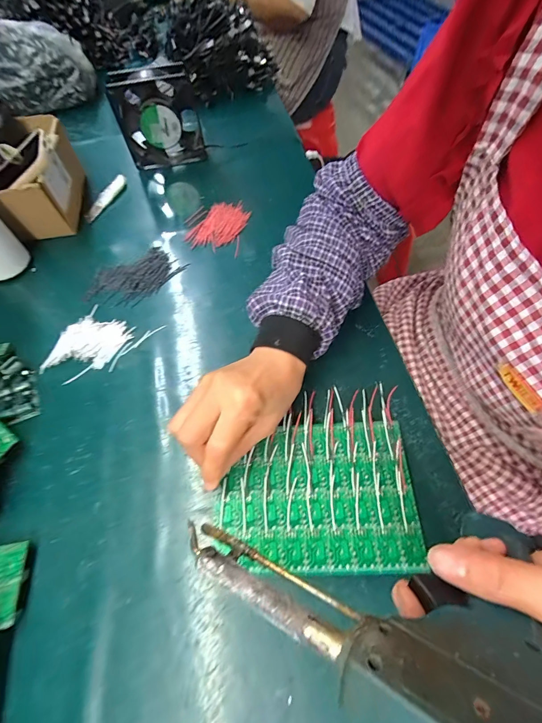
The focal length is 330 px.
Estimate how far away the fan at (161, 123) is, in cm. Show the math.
Edges: (141, 66), (166, 168)
Physical span ≈ 15.9 cm
Span in pixels = √((166 - 141)² + (168 - 66)²) = 105 px
Depth = focal length × physical span / span in pixels = 330 × 15.9 / 105 = 50.0 cm
